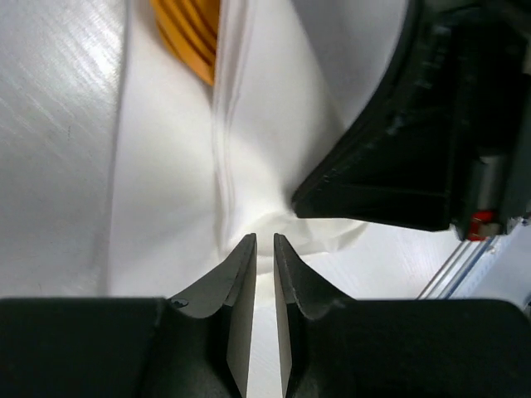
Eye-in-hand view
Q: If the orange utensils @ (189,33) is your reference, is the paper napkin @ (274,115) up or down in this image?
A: Down.
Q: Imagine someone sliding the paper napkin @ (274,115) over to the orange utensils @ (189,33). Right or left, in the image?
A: Left.
